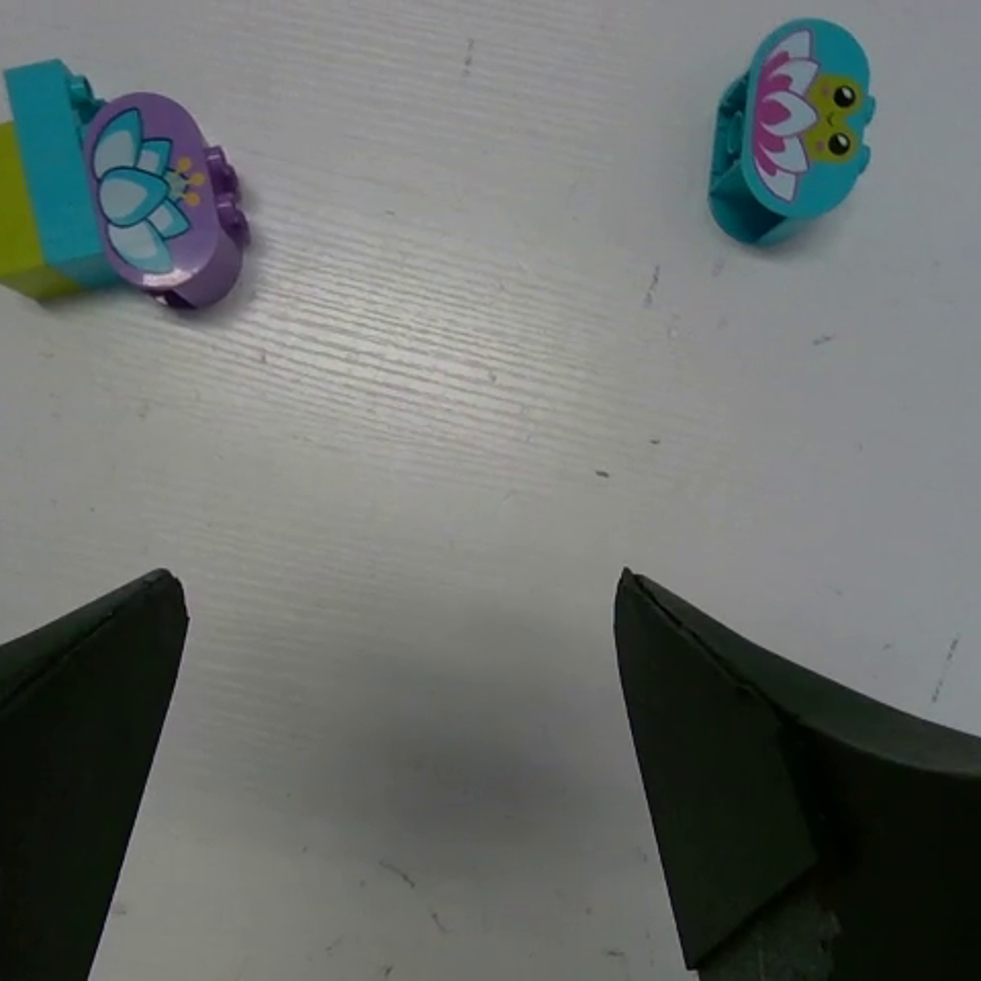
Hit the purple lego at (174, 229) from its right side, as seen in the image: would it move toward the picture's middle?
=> no
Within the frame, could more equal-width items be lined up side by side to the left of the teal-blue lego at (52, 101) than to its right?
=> no
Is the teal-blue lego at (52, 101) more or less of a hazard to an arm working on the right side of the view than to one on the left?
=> less
